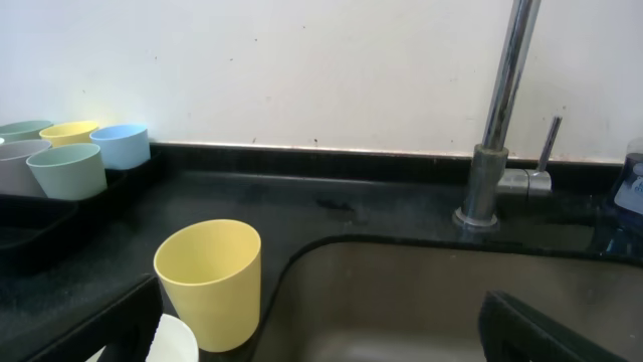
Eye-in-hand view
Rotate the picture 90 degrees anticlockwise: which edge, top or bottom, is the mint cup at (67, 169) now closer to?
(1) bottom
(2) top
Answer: 1
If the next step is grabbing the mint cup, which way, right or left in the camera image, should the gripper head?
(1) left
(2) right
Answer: 1
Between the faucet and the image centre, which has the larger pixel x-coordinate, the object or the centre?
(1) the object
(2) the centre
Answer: 1
